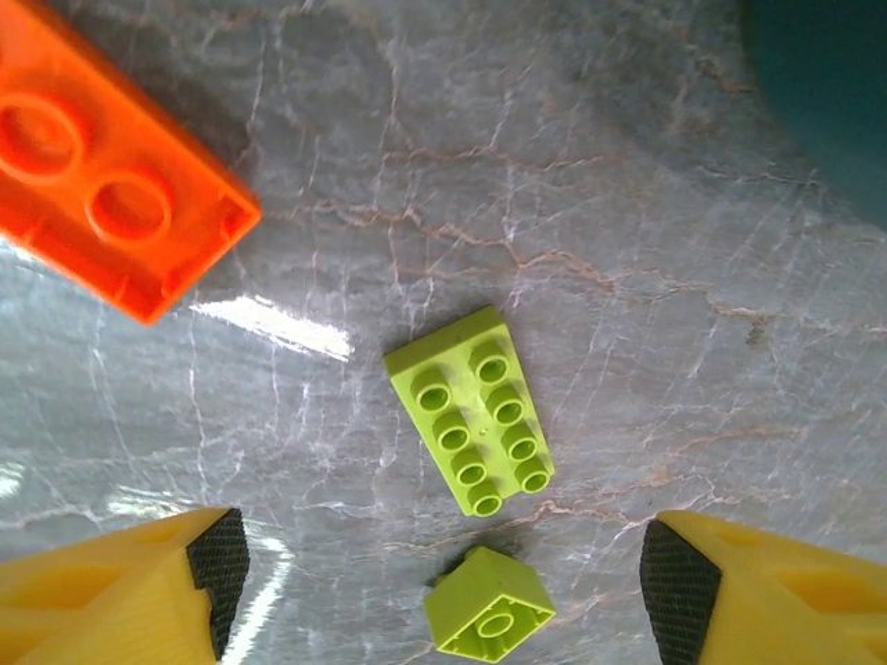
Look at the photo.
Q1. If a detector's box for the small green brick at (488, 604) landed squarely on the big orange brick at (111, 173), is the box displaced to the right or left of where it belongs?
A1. Left

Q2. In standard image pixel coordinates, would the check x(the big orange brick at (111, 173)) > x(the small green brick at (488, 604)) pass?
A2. No

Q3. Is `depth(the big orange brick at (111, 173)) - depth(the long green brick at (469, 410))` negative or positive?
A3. Negative

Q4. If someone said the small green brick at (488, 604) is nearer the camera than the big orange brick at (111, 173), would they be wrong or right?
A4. Wrong

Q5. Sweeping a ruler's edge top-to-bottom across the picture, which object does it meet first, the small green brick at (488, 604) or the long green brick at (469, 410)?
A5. The long green brick

